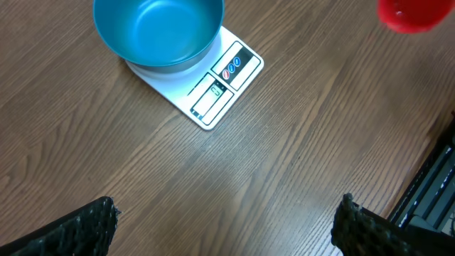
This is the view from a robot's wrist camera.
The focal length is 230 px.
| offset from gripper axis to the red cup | right 19.1cm, up 7.2cm |
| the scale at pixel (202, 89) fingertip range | 28.7cm |
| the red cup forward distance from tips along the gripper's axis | 19.8cm |
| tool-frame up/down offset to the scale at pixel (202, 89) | down 3.2cm |
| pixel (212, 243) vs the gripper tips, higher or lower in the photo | lower |
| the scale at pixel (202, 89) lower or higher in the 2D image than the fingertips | higher |
